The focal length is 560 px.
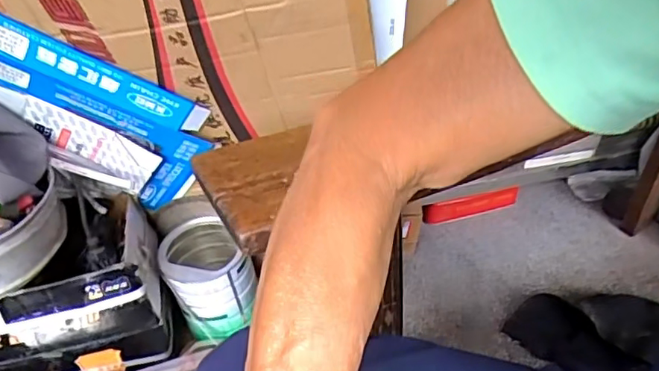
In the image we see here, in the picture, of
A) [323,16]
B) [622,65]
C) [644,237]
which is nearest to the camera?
[622,65]

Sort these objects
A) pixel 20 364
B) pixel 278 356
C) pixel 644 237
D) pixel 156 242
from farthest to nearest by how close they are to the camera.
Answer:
pixel 644 237, pixel 156 242, pixel 20 364, pixel 278 356

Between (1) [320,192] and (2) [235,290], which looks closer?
(1) [320,192]

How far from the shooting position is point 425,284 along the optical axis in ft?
3.196

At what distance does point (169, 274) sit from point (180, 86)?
270 mm

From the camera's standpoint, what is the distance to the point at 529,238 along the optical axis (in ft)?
3.455

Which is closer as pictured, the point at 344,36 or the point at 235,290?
the point at 344,36

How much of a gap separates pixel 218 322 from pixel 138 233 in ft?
0.576

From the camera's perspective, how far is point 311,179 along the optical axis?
25.8 cm

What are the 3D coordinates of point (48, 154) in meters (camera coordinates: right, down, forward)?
(-0.344, -0.037, 0.695)

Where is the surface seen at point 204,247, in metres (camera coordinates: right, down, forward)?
(-0.195, 0.097, 0.870)

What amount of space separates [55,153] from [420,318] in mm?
588

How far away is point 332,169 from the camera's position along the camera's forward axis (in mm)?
252

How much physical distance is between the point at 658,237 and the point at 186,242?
87.0 cm

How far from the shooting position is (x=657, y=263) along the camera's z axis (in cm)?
99.6

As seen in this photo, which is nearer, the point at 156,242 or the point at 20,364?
the point at 20,364

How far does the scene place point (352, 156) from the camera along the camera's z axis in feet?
0.819

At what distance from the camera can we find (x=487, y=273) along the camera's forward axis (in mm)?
1009

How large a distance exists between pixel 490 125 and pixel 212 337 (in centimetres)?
69.7

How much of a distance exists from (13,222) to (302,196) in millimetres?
496

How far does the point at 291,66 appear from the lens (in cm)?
63.8

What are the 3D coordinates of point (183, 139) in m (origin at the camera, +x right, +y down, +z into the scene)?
(-0.183, -0.056, 0.709)

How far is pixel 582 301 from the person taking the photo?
85.3 cm
